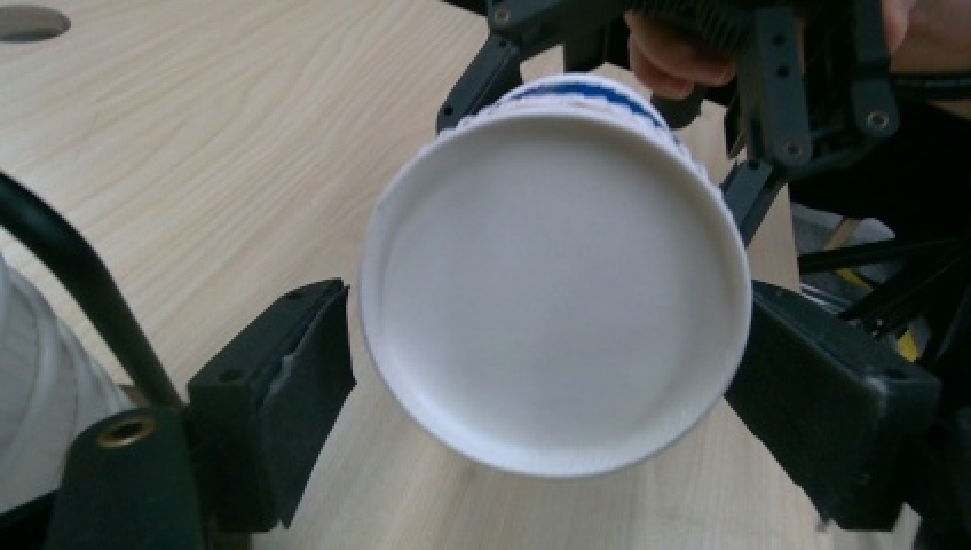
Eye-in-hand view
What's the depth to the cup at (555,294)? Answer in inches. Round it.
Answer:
3 inches
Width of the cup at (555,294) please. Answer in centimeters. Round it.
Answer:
6 centimeters
